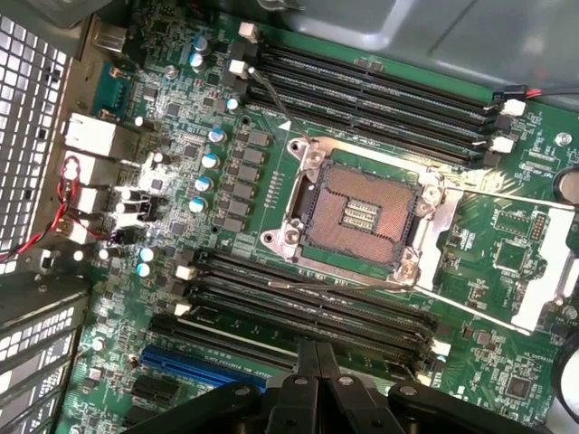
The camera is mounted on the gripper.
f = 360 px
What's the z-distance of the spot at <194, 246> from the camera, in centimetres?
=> 21.4 centimeters
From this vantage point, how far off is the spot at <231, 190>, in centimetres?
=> 21.0 centimeters
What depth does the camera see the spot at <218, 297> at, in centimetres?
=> 21.1 centimeters
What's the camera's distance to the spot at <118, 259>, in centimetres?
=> 21.6 centimeters
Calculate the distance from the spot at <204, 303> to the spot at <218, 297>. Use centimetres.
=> 0.9 centimeters
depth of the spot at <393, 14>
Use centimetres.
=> 16.7 centimeters
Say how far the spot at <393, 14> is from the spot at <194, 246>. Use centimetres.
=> 16.2 centimeters
